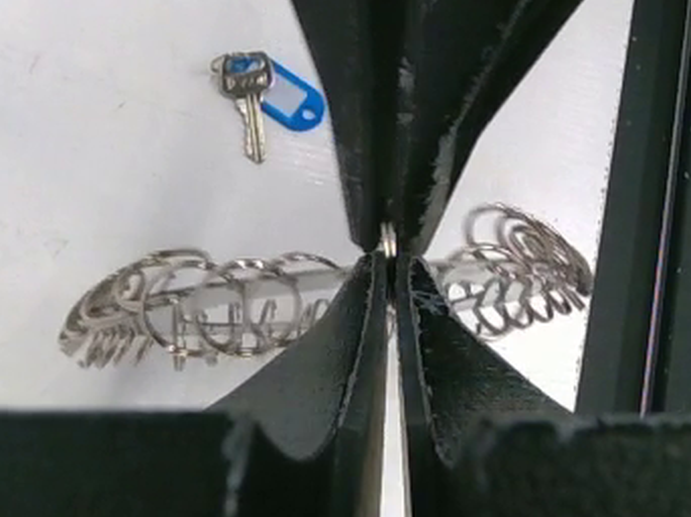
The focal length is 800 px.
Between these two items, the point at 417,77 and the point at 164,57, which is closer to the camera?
the point at 417,77

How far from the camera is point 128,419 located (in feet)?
0.118

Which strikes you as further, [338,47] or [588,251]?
[588,251]

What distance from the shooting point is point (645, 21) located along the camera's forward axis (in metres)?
0.396

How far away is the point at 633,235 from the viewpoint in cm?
36.4

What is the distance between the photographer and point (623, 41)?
38.8cm

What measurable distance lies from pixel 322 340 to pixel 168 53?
0.290 m

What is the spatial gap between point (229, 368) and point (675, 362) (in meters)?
0.193

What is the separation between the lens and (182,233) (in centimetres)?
34.2

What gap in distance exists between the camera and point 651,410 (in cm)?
34.5

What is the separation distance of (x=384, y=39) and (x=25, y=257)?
25.3 cm

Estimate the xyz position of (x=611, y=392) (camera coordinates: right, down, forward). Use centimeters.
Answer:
(11.6, 5.8, 34.3)

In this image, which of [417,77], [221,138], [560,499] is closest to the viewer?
[560,499]

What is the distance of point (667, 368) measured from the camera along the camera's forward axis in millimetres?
346

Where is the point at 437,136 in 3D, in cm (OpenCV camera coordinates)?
(1.6, -2.1, 13.3)

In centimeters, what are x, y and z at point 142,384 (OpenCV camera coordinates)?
(-8.0, 4.9, 32.6)

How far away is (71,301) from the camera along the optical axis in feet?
1.088

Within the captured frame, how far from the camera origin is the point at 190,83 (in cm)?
35.9

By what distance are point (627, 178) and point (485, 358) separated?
0.304m

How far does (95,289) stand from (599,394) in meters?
0.217

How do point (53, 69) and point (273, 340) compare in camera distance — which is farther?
point (53, 69)

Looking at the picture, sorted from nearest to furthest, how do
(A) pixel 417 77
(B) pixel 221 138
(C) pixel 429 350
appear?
(C) pixel 429 350
(A) pixel 417 77
(B) pixel 221 138

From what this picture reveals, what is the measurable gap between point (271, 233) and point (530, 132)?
0.131 m
